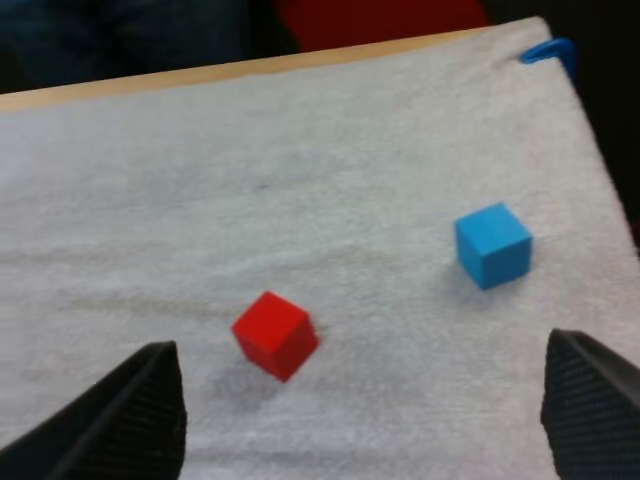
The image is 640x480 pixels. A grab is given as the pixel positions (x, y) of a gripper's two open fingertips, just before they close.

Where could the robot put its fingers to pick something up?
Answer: [[445, 284], [540, 234]]

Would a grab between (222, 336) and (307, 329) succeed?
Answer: No

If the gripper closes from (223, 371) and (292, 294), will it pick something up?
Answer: Yes

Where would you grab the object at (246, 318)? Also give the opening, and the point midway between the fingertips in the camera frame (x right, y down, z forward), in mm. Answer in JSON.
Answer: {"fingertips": [[241, 379], [313, 307]], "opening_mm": 70, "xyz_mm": [-33, 64, 416]}

